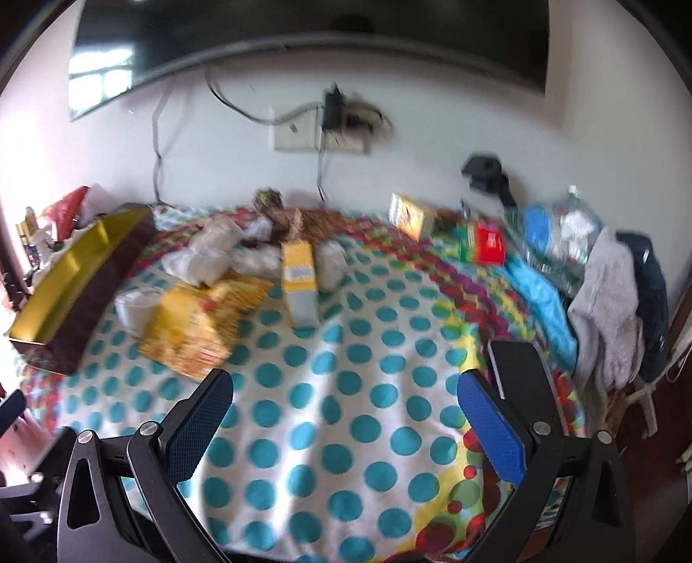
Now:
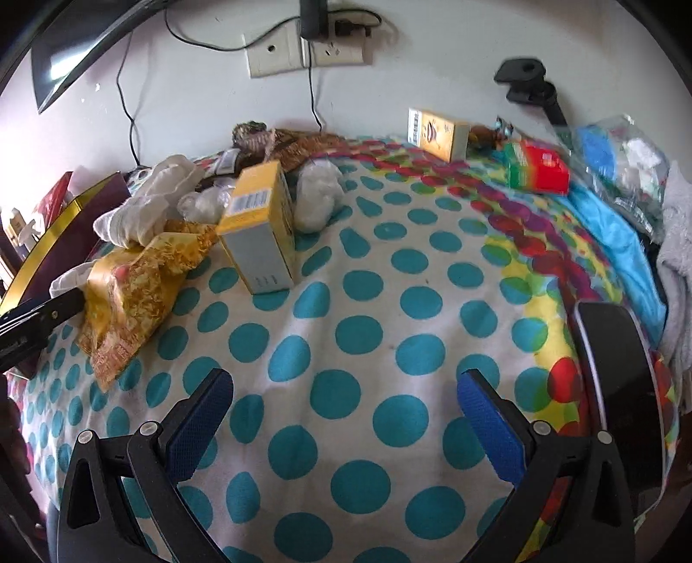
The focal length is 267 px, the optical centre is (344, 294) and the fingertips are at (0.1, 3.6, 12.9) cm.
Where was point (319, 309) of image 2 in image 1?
[338, 339]
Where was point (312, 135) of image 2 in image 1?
[323, 216]
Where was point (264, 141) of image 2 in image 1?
[290, 219]
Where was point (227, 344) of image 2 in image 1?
[281, 357]
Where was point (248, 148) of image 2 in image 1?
[279, 222]
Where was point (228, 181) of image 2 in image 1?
[267, 247]
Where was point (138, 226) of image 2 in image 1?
[211, 273]
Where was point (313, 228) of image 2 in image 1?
[329, 290]
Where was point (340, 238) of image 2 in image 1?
[346, 298]
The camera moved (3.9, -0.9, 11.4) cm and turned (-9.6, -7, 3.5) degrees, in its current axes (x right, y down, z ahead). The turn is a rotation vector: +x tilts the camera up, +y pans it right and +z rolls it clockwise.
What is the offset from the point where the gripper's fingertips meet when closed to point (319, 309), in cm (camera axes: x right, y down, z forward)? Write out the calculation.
Match in image 1: (338, 339)
Lens distortion: small
Without the rotation = (338, 339) rotated by (9.6, 7, -3.5) degrees = (372, 293)
Parallax in x = 372 - 319 = 53 px
Pixels from centre = 372 - 344 = 28 px
Depth = (focal length * move right - pixels from centre * move ahead) / parallax = (267 * 3.9 - 28 * 11.4) / 53 = (1041.3 - 319.2) / 53 = 722.1 / 53 = 13.6 cm
Right of the camera = (x - centre x) * depth / focal length = (319 - 344) * 13.6 / 267 = -1.3 cm
Down from the camera = (y - centre y) * depth / focal length = (309 - 294) * 13.6 / 267 = 0.8 cm
Offset = (right, down, depth) - fingertips = (-1.3, 0.8, 13.6) - (0.1, 3.6, 12.9) = (-1.4, -2.8, 0.7) cm
Is that point where the fingertips would close? no
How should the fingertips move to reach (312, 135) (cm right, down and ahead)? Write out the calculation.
Match in image 1: (323, 216)
Lens distortion: too large to triangulate
Estimated depth: about 23.4 cm
Right of the camera: about -3.3 cm
Down from the camera: about -16.0 cm
Offset = (right, down, depth) - fingertips = (-3.3, -16.0, 23.4) - (0.1, 3.6, 12.9) = (-3.4, -19.6, 10.5) cm
Is that point where the fingertips would close? no
